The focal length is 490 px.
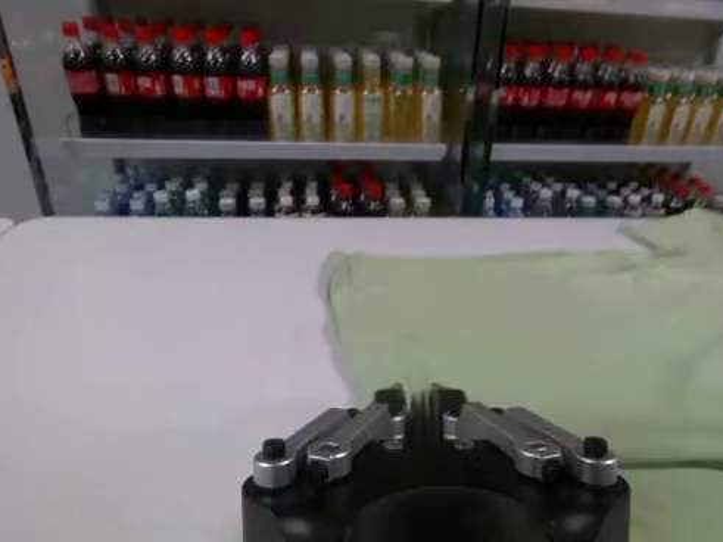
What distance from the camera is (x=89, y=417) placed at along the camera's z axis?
0.873 feet

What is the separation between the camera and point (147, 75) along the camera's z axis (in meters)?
1.093

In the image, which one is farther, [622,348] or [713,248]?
[713,248]

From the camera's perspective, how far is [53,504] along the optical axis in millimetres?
220

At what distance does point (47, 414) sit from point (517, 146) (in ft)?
3.836

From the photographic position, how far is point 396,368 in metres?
0.308

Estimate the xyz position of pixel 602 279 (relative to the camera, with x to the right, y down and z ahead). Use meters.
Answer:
(0.217, 0.007, 0.424)

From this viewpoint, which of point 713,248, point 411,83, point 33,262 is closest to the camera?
point 33,262

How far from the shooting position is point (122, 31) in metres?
1.103

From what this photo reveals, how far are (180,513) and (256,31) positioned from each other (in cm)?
117.0

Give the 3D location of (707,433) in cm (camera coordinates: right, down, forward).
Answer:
(19.3, 9.1, 25.7)

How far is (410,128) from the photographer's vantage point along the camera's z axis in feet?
3.971

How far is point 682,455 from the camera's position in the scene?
24.3cm

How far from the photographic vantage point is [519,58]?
1.177 metres

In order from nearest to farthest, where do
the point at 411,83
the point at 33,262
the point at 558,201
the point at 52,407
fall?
the point at 52,407 → the point at 33,262 → the point at 411,83 → the point at 558,201

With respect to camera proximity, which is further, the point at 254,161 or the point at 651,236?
the point at 254,161

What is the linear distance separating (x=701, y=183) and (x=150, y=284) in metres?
1.553

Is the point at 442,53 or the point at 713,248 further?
the point at 442,53

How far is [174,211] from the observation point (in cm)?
121.4

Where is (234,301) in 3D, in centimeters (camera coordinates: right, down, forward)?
(-9.6, 2.3, 37.5)

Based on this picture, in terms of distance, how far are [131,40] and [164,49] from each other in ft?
0.223

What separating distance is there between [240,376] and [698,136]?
1481 mm

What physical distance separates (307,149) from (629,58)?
2.864ft
